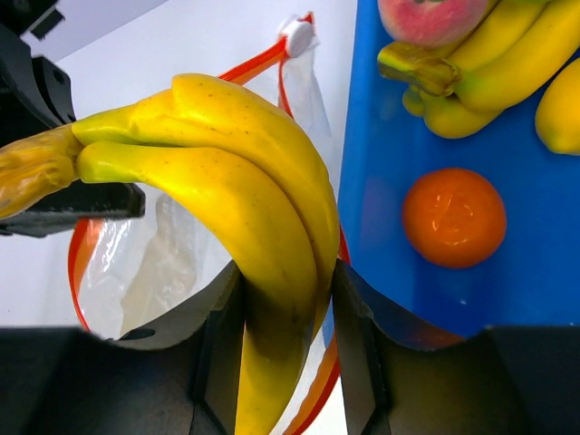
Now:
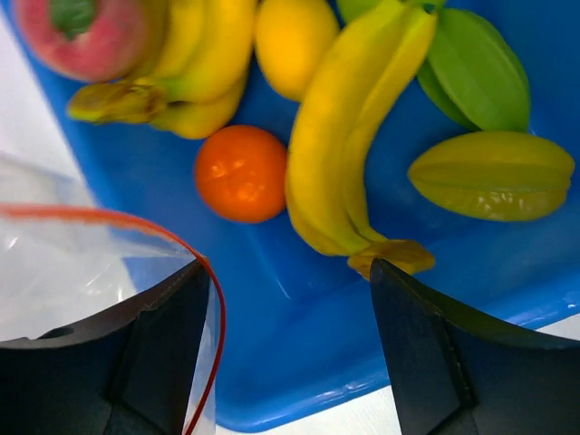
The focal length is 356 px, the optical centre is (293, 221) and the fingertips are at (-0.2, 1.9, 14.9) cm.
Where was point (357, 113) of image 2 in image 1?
out of view
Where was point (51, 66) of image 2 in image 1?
[384, 14]
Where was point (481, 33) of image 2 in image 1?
out of view
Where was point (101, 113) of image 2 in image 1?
[411, 67]
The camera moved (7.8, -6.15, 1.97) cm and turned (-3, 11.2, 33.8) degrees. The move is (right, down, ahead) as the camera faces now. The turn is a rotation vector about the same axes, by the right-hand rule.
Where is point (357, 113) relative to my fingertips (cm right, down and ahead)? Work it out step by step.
Match in image 1: out of view, so can't triangulate
Estimated depth ≈ 23.2 cm
Right of the camera = (x - centre x) * depth / focal length = (357 - 293) * 23.2 / 356 = 4.2 cm
Down from the camera = (y - centre y) * depth / focal length = (113 - 221) * 23.2 / 356 = -7.0 cm
From the fingertips = (right, down, depth) - fingertips = (4.2, -7.0, 23.2) - (-0.2, 1.9, 14.9) = (4.4, -8.9, 8.3) cm
Between the fingers? no
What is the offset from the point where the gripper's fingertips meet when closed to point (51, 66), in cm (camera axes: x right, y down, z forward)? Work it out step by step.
Match in image 1: (384, 14)
Lens distortion: small
Without the rotation = (384, 14) rotated by (3, -11.2, -33.8) degrees = (179, -8)
Disparity in x = 179 - 51 = 128 px
Pixels from centre = 179 - 293 = -114 px
Depth = (focal length * move right - pixels from centre * move ahead) / disparity = (356 * 7.8 - (-114) * 1.97) / 128 = (2776.8 - (-224.58)) / 128 = 3001.38 / 128 = 23.4 cm
Right of the camera ≈ -16.2 cm
Down from the camera ≈ -10.3 cm
From the fingertips = (right, down, depth) - fingertips = (-16.2, -10.3, 23.4) - (-0.2, 1.9, 14.9) = (-16.0, -12.2, 8.5) cm
Between the fingers? no
